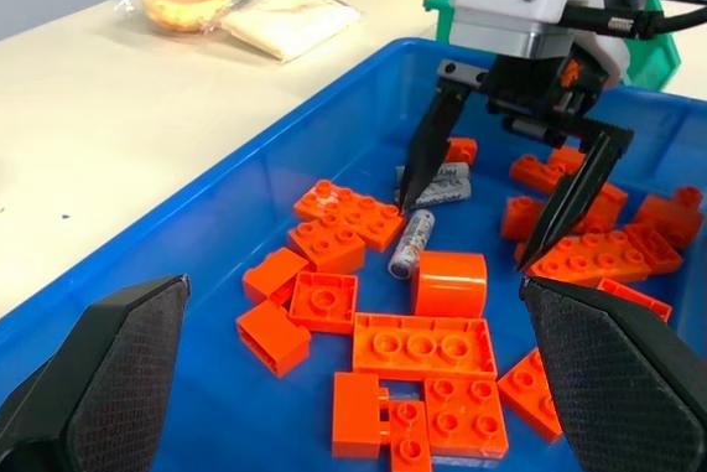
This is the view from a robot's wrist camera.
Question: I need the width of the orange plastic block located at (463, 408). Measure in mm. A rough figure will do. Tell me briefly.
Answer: Probably around 29 mm.

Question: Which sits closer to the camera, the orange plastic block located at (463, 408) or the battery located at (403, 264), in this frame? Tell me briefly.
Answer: The orange plastic block is in front.

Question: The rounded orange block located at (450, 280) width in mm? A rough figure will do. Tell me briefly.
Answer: roughly 31 mm

